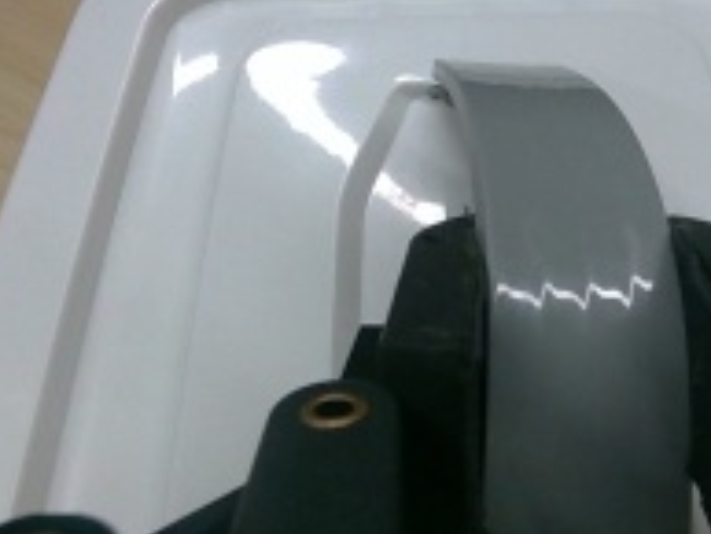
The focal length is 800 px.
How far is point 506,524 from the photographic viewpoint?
0.09 m

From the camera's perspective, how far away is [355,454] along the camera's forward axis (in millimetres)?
70

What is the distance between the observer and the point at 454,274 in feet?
0.31

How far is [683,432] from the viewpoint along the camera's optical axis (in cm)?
8.5

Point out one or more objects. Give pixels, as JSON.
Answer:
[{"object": "grey handle", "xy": [576, 340]}]

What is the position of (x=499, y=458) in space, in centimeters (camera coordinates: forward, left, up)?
(8.7, -1.6, -2.1)

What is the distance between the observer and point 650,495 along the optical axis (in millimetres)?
84

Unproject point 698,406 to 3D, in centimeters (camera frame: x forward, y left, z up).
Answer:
(8.3, -3.7, -1.5)

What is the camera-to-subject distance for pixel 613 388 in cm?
8.7

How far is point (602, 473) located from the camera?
85mm

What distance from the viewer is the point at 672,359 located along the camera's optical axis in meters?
0.09

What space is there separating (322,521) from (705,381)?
45 mm
